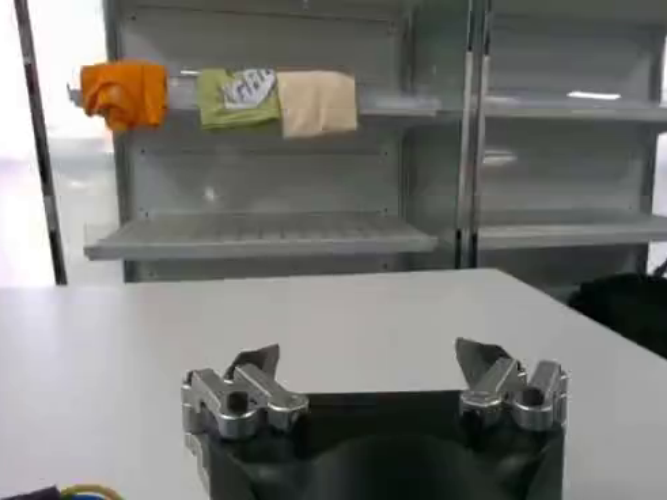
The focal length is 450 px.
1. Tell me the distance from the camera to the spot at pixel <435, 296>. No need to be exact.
569 mm
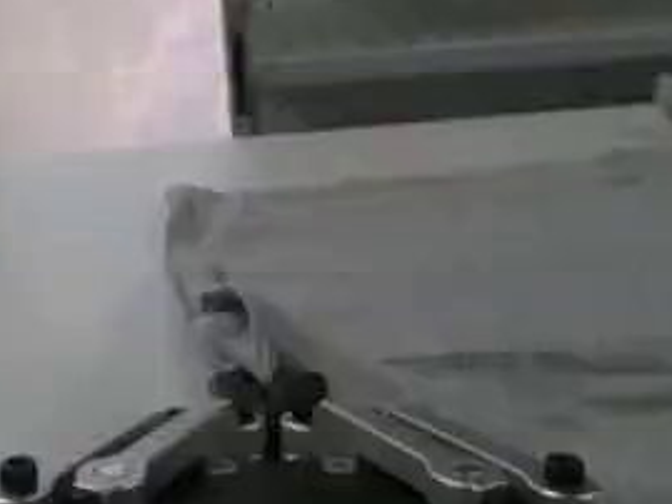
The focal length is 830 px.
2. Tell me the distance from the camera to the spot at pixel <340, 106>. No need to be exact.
1555 mm
